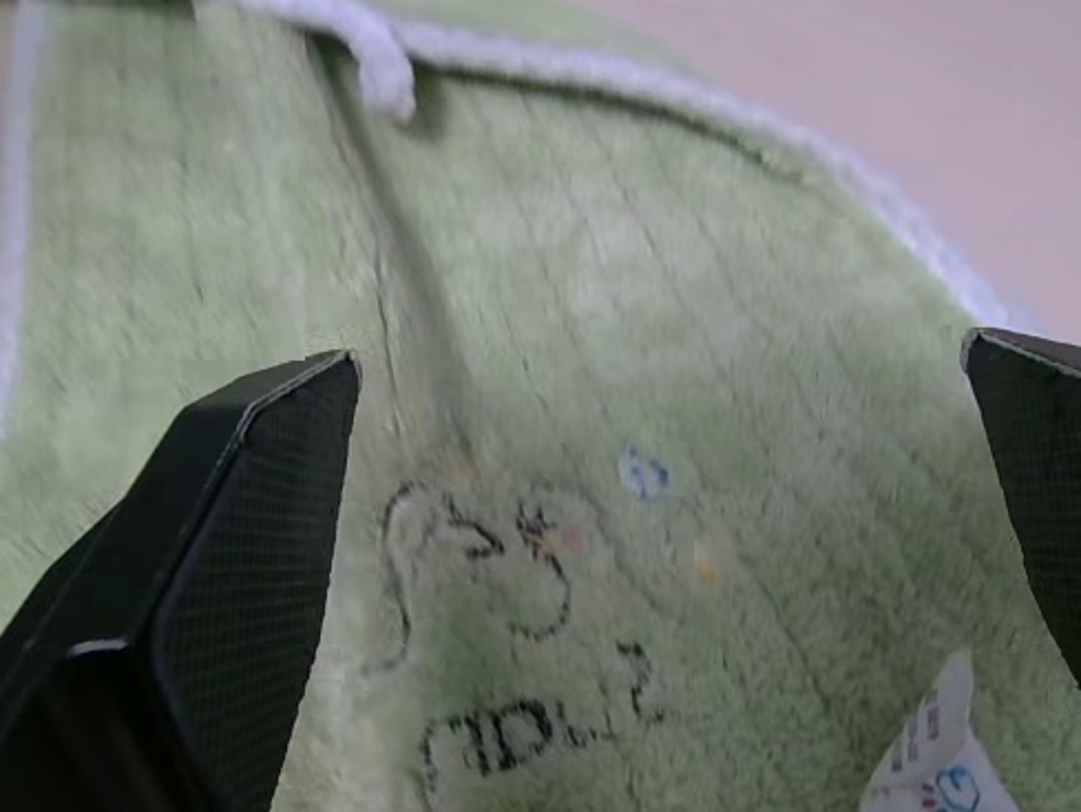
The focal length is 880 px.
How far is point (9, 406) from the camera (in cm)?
16.5
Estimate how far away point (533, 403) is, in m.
0.17
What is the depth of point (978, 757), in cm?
12.6
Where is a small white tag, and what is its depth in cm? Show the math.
Position in the image: (933, 799)
Endpoints: (863, 799), (985, 757)
Apparent span = √((985 - 863)² + (799 - 757)²) = 129 px
Real span ≈ 1.9 cm
Distance from the camera = focal length × real span / apparent span = 880 × 1.9 / 129 = 13.0 cm
